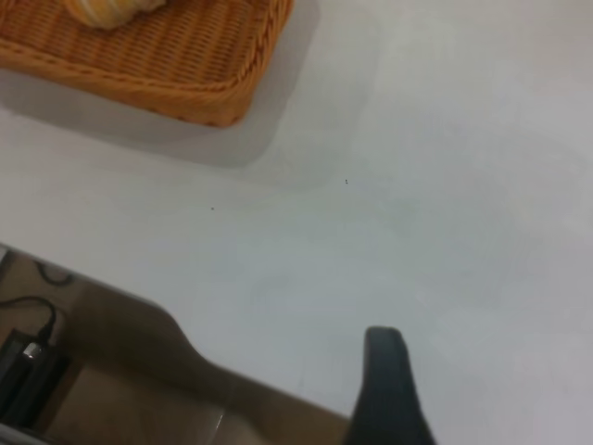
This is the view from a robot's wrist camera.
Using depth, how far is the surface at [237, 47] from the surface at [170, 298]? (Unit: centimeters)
22
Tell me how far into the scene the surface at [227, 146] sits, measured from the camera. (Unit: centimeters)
47
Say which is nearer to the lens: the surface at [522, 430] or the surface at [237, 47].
surface at [522, 430]
